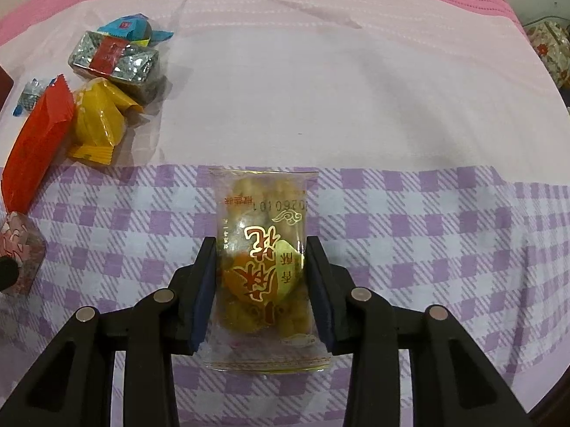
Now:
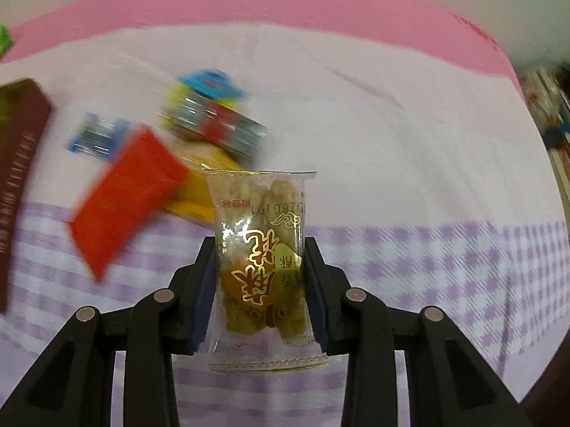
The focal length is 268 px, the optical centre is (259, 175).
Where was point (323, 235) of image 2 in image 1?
hidden
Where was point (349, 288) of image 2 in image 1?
on the gripper
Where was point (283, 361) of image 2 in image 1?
moved
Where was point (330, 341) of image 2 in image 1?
on the gripper
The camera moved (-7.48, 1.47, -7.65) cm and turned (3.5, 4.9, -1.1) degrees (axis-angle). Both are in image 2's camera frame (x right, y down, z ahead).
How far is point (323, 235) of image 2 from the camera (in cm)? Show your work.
Same point in image 1: hidden, so can't triangulate
Depth by eye: about 18.2 cm
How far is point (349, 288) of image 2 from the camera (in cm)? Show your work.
Same point in image 1: it moves with the camera, so can't triangulate
Depth by eye: about 7.9 cm
